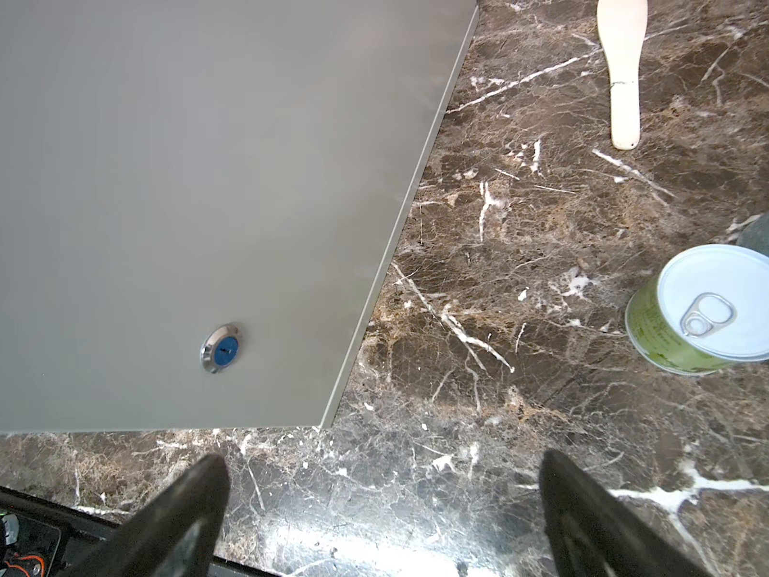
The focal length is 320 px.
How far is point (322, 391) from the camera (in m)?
0.299
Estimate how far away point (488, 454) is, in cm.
27.7
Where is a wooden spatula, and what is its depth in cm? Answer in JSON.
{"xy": [624, 75], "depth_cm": 35.2}
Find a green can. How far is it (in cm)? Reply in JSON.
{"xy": [720, 308], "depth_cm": 21.3}
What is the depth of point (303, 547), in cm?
29.6
